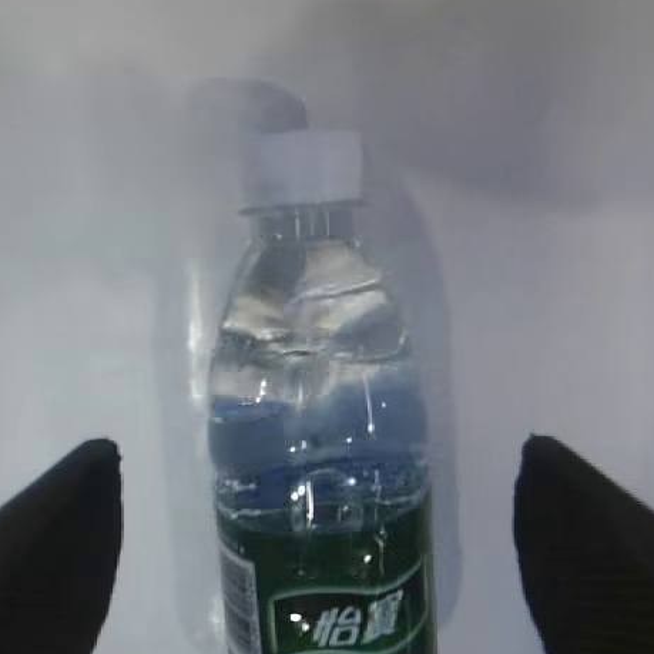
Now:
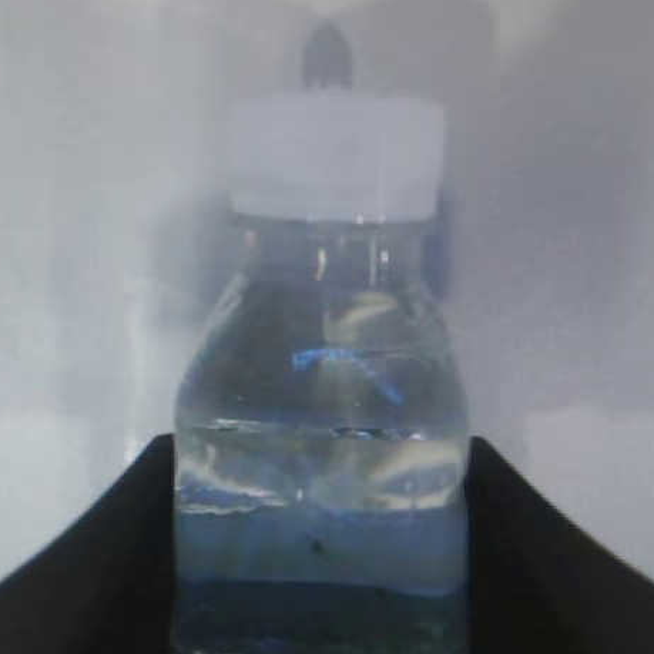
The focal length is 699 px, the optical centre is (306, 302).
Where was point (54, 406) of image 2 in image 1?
[109, 375]
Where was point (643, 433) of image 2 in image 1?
[509, 330]
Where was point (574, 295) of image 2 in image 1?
[442, 244]
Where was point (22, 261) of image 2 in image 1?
[74, 279]
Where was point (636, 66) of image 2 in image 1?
[450, 90]
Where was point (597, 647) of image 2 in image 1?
on the gripper
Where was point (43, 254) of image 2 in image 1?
[88, 272]
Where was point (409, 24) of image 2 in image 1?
[300, 87]
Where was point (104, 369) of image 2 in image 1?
[139, 344]
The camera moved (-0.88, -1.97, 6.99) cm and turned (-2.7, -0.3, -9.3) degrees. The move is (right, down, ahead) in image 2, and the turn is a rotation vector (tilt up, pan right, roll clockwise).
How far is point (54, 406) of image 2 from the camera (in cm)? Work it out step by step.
Same point in image 1: (109, 375)
Lens distortion: small
Corrected for the turn = (109, 375) rotated by (2.7, 0.3, 9.3) degrees = (107, 310)
Shift in y = 310 - 406 = -96 px
Pixels from centre = 310 - 302 = 8 px
Depth = (focal length * move down - pixels from centre * move ahead) / shift = (699 * (-1.97) - 8 * 6.99) / (-96) = (-1377.03 - 55.92) / (-96) = -1432.95 / (-96) = 14.9 cm
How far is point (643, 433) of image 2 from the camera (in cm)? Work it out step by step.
Same point in image 1: (509, 330)
Lens distortion: small
Corrected for the turn = (509, 330) rotated by (2.7, 0.3, 9.3) degrees = (508, 330)
Shift in x = 508 - 643 = -135 px
Pixels from centre = 508 - 306 = 202 px
Depth = (focal length * move right - pixels from centre * move ahead) / shift = (699 * (-0.88) - 202 * 6.99) / (-135) = (-615.12 - 1411.98) / (-135) = -2027.1 / (-135) = 15.0 cm
